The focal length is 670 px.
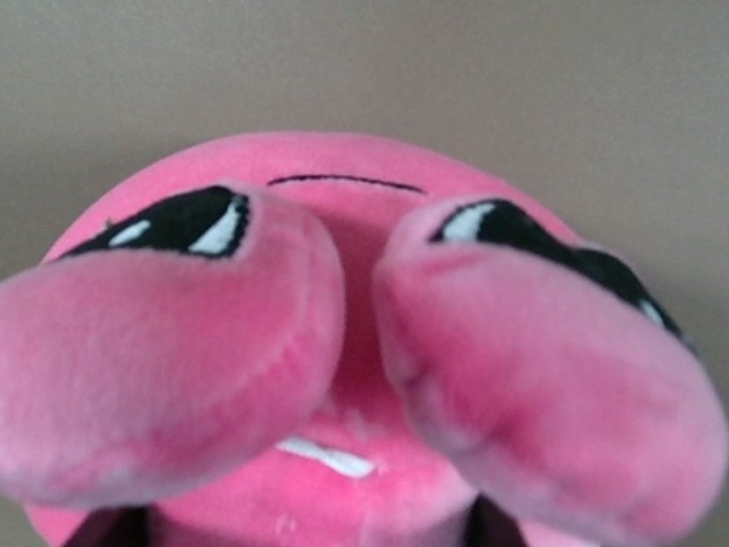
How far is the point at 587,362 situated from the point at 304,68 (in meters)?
0.18

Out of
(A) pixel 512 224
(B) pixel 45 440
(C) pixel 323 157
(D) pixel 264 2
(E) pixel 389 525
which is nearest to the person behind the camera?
(B) pixel 45 440

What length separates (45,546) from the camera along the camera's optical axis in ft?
0.92

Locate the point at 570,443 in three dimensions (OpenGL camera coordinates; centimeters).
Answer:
(2.7, -2.2, -8.8)

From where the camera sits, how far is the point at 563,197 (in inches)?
9.73

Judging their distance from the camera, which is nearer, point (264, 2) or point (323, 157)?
point (323, 157)

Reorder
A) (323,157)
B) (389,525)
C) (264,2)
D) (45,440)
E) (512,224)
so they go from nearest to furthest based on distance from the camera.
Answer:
(45,440) < (512,224) < (389,525) < (323,157) < (264,2)

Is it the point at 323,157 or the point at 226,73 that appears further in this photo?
the point at 226,73

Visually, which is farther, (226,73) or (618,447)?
(226,73)

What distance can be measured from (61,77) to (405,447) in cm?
19.0

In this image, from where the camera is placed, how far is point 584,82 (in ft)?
0.78

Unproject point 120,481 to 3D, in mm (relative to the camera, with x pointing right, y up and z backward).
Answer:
(-32, -27, -88)

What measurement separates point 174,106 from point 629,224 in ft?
0.57

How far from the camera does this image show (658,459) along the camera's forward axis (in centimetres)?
8.8

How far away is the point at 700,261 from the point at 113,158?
222 mm

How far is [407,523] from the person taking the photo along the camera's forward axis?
0.459ft

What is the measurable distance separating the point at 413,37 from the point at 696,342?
157mm

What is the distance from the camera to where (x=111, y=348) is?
0.302 feet

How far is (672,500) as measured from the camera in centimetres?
8.8

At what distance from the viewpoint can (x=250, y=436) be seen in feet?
0.32

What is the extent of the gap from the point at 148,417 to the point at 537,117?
0.19m

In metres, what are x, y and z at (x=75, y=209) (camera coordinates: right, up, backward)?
(-0.109, 0.024, -0.251)

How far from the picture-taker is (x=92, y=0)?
0.769 feet
